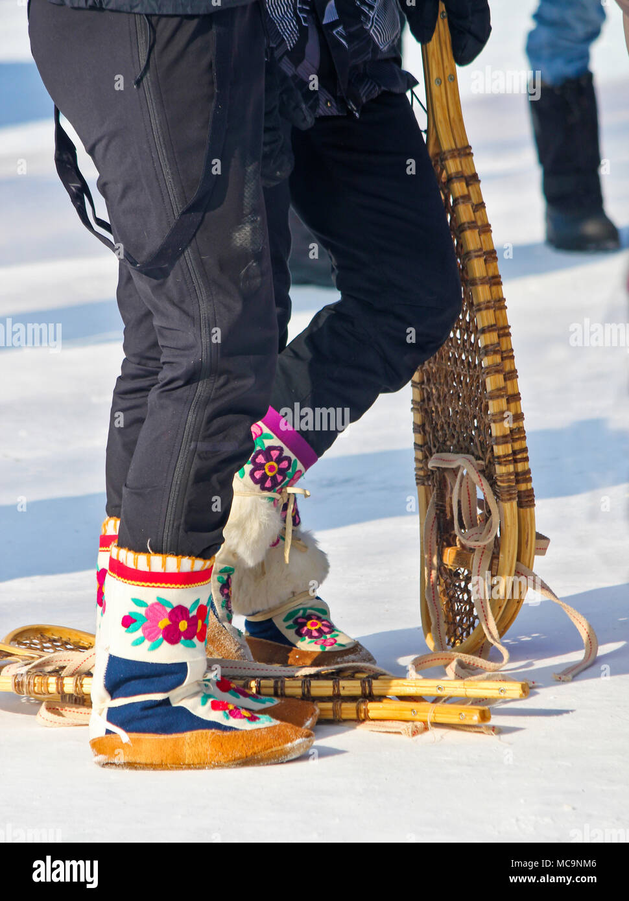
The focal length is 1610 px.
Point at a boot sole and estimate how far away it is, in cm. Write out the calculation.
Pixel: (203, 748)
Opposite edges: (94, 753), (312, 741)
Apparent size = √((312 - 94)² + (753 - 741)²) = 218 px
Real size ≈ 28.0 cm
Depth = focal length · real size / apparent size = 1610 · 28.0 / 218 = 206.8 cm
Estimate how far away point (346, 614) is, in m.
2.833
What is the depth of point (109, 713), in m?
2.093
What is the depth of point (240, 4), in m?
1.997
